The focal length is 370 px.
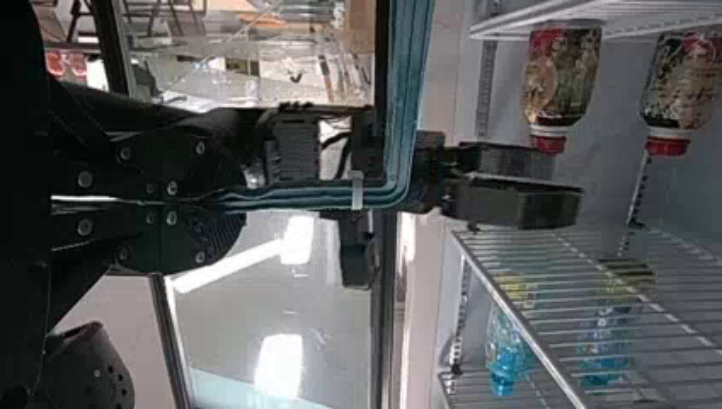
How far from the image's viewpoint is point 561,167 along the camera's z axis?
618 mm

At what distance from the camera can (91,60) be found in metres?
1.284

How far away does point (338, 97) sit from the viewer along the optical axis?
1.043m
